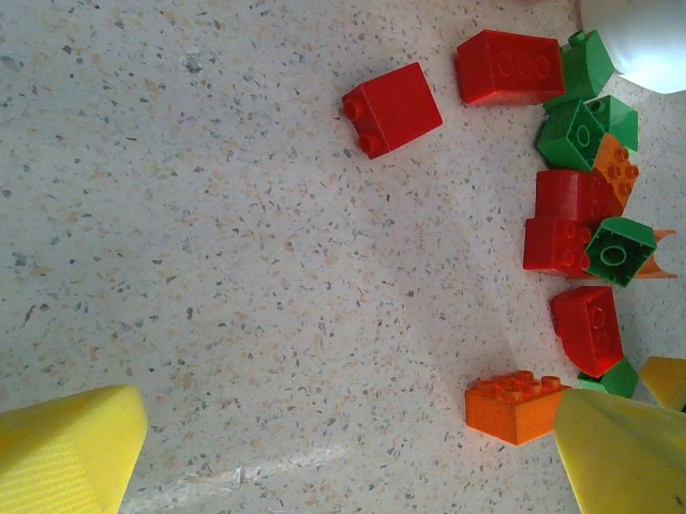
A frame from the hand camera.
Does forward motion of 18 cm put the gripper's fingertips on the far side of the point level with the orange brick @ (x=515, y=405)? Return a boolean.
true

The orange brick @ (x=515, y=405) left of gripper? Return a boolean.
false

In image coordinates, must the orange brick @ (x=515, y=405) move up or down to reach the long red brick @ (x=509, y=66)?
up

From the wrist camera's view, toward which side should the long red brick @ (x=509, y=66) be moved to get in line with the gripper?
left

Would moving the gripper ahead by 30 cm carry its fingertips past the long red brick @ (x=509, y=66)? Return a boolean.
true

